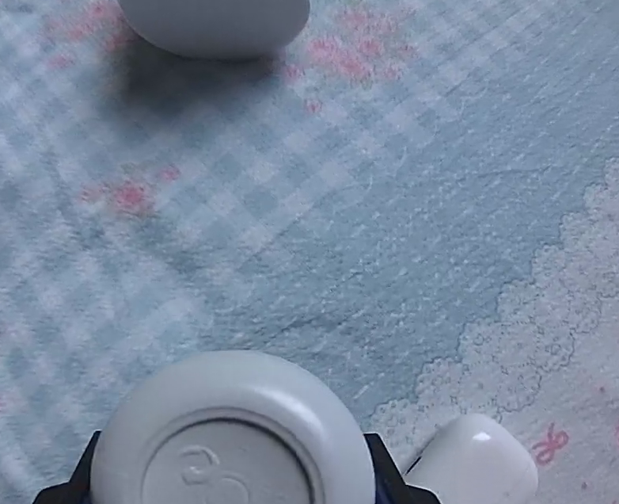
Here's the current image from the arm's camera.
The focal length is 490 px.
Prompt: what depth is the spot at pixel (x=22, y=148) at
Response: around 6.9 in

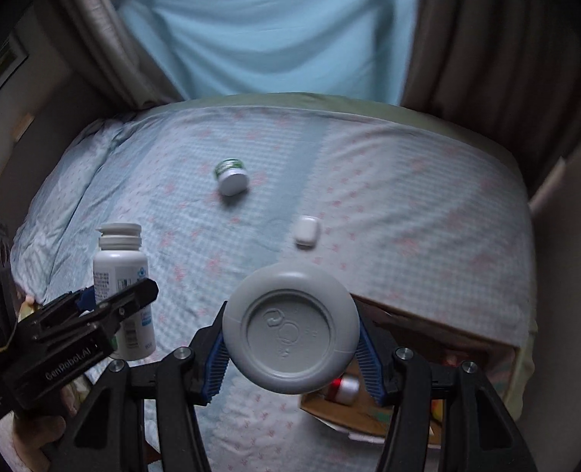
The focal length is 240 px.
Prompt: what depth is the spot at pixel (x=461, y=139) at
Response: around 18.6 in

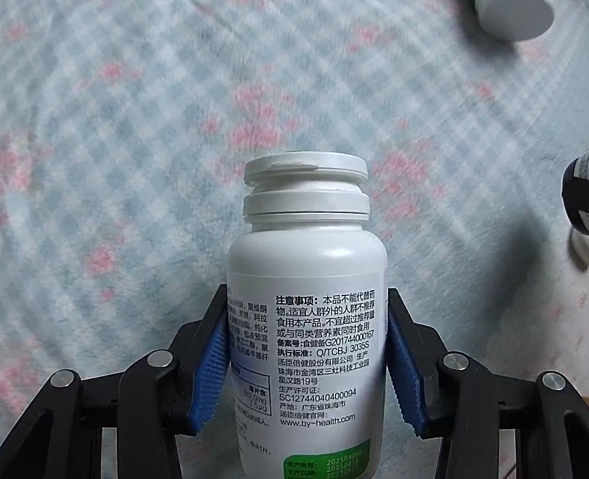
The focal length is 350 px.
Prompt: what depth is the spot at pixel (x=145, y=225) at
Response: around 6.3 in

